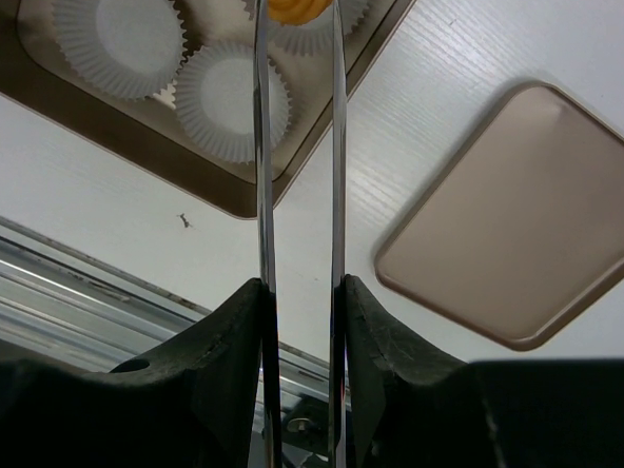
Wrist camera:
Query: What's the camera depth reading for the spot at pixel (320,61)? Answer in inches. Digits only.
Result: 10.2
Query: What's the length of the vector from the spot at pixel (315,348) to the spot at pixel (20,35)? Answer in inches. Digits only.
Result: 12.7
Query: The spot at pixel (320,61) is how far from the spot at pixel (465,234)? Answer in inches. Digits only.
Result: 6.7
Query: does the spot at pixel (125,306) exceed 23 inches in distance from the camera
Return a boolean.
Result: False
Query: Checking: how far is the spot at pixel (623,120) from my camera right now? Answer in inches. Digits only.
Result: 11.0
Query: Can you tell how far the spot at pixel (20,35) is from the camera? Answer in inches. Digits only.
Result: 9.9
